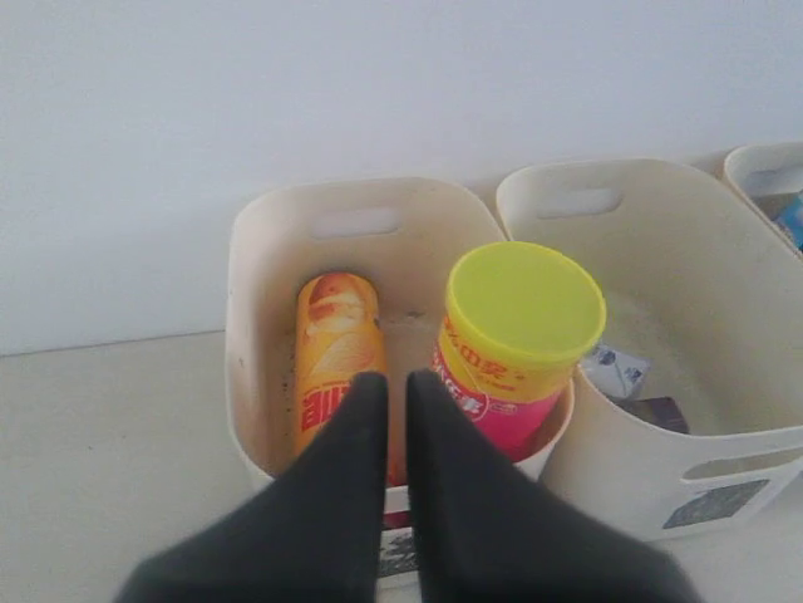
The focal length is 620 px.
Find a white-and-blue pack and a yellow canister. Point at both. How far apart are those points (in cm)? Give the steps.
White-and-blue pack: at (615, 369), depth ~ 43.6 cm
Yellow canister: at (333, 353), depth ~ 42.0 cm
Offset in the image plane ~ 19.7 cm
Depth offset = 43.6 - 42.0 = 1.6 cm
Distance = sqrt(offset in the image plane**2 + depth offset**2) = sqrt(19.7**2 + 1.6**2) = 19.8 cm
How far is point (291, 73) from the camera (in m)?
0.387
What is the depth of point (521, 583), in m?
0.050
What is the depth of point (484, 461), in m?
0.082
